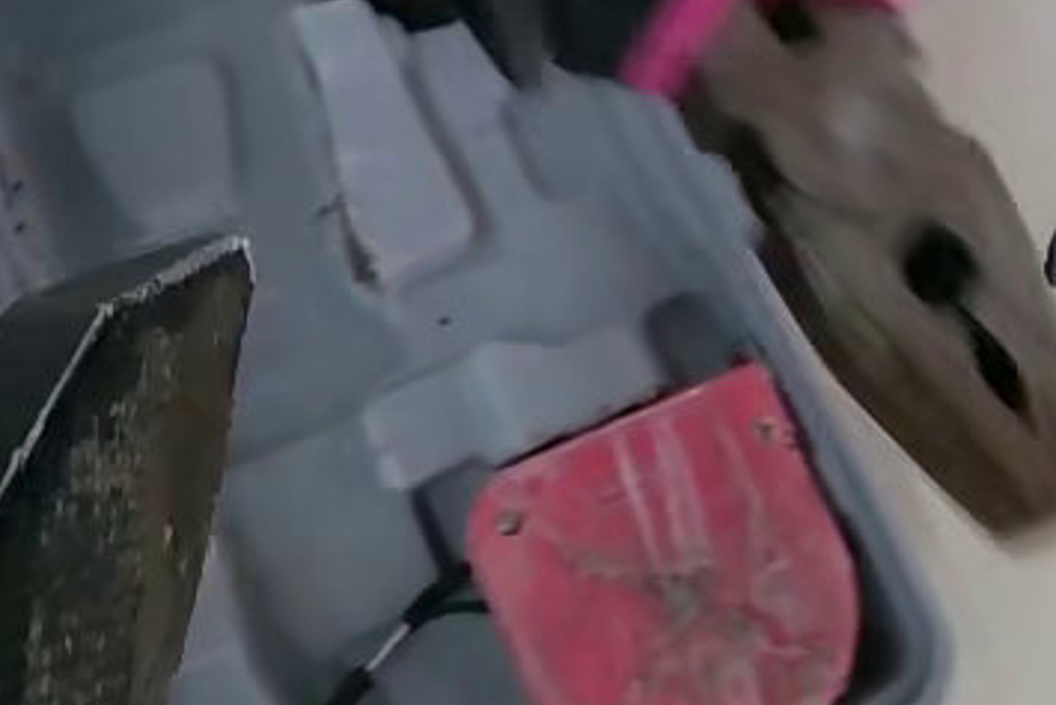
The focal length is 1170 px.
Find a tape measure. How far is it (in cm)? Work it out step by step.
Pixel: (670, 575)
Endpoints: (516, 671), (839, 527)
Apparent size = √((839 − 516)² + (671 − 527)²) = 354 px
True size ≈ 5.8 cm
Depth = focal length × true size ÷ apparent size = 1170 × 5.8 ÷ 354 = 19.2 cm
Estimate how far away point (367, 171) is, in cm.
20.9
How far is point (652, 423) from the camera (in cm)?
19.5
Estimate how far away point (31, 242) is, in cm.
19.6
